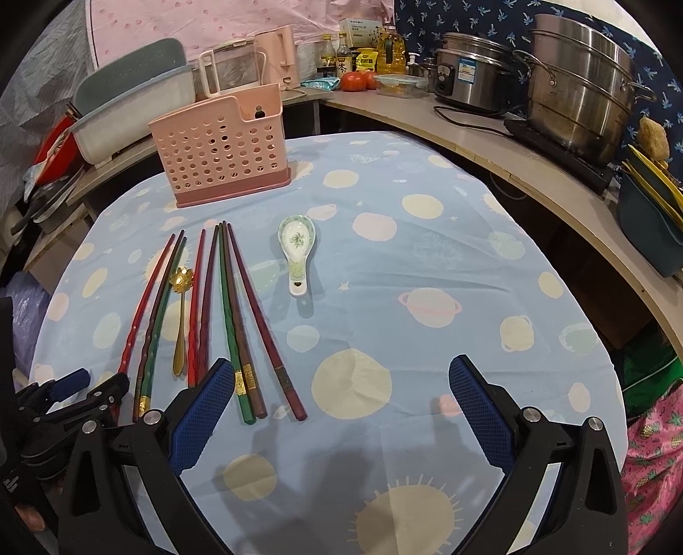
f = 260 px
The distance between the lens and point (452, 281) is 226 mm.
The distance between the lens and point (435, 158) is 410 mm.
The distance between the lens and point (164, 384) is 165 mm.
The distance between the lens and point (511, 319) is 197 mm.
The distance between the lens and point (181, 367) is 173 mm.
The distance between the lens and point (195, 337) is 191 mm.
